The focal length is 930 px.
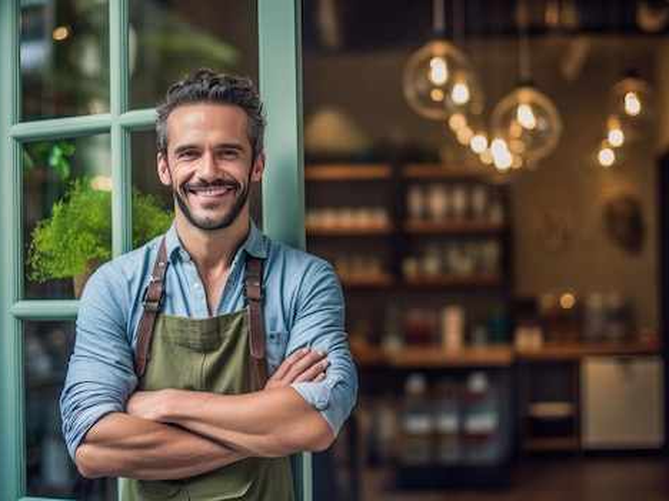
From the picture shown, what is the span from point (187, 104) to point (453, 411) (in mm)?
4955

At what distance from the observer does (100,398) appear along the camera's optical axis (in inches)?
70.2

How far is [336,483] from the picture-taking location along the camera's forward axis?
5867 millimetres

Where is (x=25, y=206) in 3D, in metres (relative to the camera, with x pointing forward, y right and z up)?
(2.38, -0.79, 0.11)

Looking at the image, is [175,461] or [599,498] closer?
[175,461]

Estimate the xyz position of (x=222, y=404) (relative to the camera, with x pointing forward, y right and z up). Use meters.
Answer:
(1.76, -0.21, -0.29)

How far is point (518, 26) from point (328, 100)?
1.94m

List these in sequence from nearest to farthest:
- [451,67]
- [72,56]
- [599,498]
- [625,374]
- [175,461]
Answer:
[175,461] < [72,56] < [451,67] < [599,498] < [625,374]

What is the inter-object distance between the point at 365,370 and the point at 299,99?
5.18 m

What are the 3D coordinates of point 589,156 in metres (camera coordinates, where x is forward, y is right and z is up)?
(7.93, 2.19, 0.81)

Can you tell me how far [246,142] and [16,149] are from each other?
0.83m

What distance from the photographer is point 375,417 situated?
22.5ft

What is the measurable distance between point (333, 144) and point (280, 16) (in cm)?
604

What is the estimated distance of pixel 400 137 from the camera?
316 inches

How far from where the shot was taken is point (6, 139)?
2.39 metres

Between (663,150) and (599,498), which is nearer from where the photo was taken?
(599,498)

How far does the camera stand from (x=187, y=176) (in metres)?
1.83

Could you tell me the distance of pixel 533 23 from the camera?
22.9 feet

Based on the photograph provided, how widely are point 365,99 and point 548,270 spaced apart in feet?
7.55

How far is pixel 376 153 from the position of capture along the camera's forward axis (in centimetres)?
799

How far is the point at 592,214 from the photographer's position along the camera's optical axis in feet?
27.9

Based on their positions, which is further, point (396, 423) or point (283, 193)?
point (396, 423)

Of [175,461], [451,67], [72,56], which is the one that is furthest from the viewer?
[451,67]
